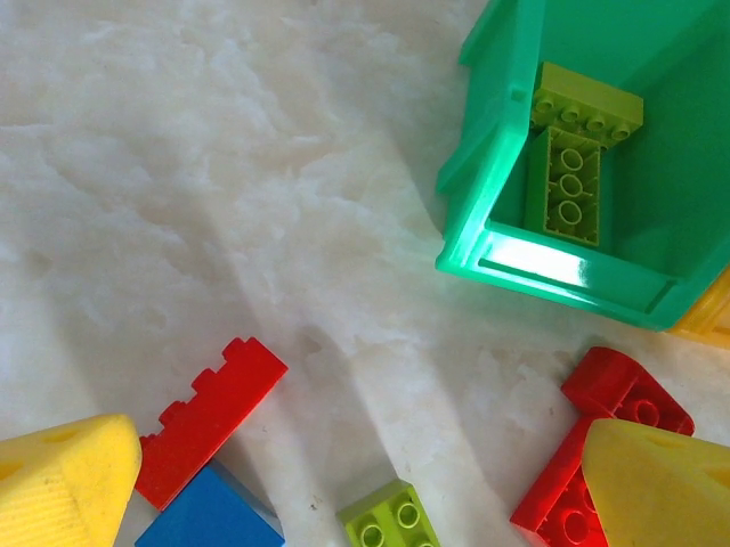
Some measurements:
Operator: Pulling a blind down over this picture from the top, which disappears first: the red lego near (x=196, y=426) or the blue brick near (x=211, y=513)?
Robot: The red lego
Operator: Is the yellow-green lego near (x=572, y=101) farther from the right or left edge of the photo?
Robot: Left
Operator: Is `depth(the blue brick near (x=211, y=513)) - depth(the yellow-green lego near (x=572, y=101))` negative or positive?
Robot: Negative
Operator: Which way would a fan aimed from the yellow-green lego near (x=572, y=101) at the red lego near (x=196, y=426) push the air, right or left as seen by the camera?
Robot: Left
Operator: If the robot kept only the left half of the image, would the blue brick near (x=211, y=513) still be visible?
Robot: Yes
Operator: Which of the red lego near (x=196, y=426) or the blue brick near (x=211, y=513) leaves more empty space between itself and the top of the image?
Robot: The blue brick
